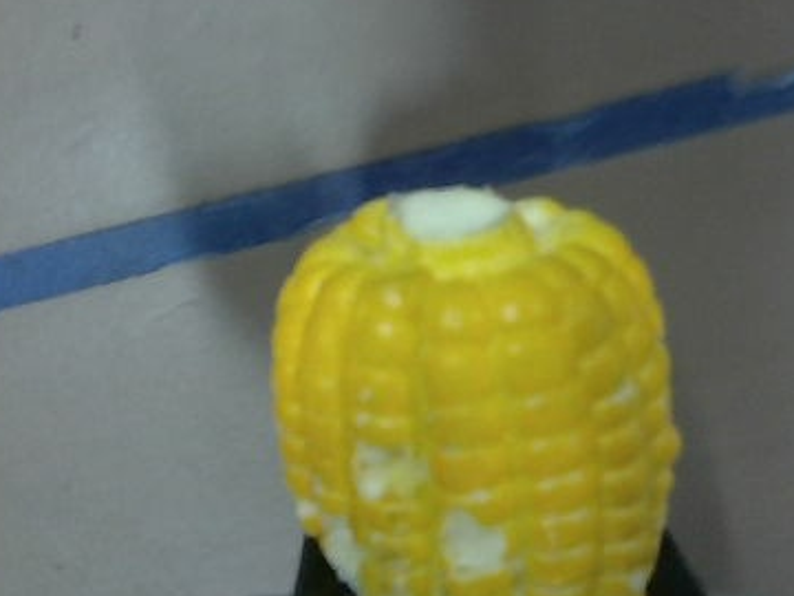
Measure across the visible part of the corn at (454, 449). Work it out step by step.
Actual size ≈ 4.9 cm
Edge pixels: (281, 449), (678, 449)
Size in pixels = 678 − 281 = 397 px
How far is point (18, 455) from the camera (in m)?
0.195
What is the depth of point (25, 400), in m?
0.193
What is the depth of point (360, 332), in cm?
11.8
